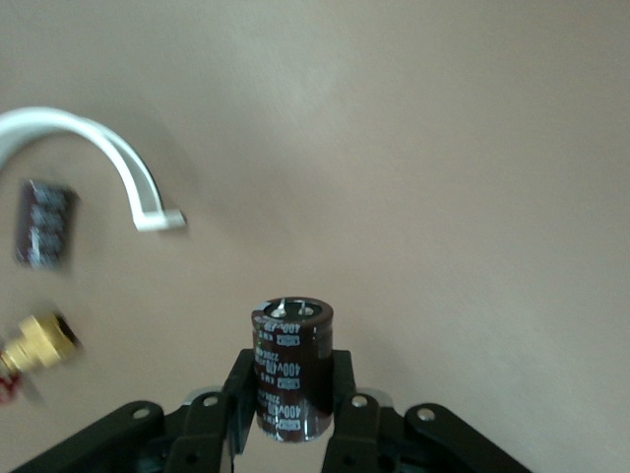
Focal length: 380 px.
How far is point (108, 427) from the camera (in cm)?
10.3
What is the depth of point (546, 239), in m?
0.262
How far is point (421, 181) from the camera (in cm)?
26.8
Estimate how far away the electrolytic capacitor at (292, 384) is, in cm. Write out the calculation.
Real span ≈ 5.2 cm
Endpoints: (292, 297), (292, 442)
Span in pixels = 442 − 297 = 145 px
Distance from the camera = focal length × real span / span in pixels = 380 × 5.2 / 145 = 13.6 cm
